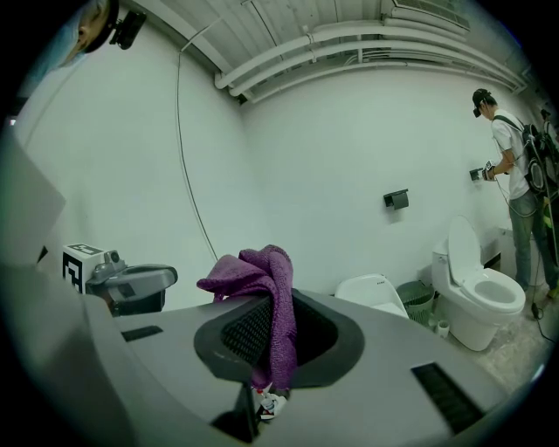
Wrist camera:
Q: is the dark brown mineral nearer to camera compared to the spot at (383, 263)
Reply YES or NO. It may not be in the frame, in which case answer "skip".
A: skip
Q: Locate the cloth and estimate the distance from the camera (cm). It may not be in the frame, in which case answer "skip".
A: (256, 273), 9.9 centimeters
